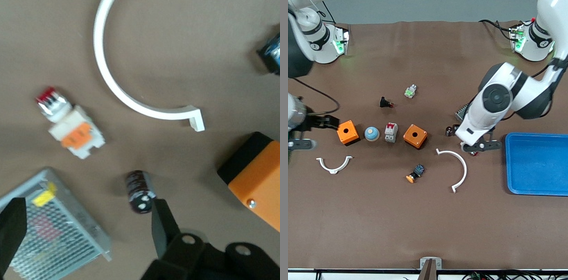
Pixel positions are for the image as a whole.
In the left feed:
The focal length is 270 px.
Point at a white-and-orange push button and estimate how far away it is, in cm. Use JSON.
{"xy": [68, 124], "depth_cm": 27.3}
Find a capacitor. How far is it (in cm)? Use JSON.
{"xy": [139, 192], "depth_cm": 28.1}
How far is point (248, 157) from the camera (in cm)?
30.0
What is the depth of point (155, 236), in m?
0.144
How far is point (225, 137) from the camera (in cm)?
31.5
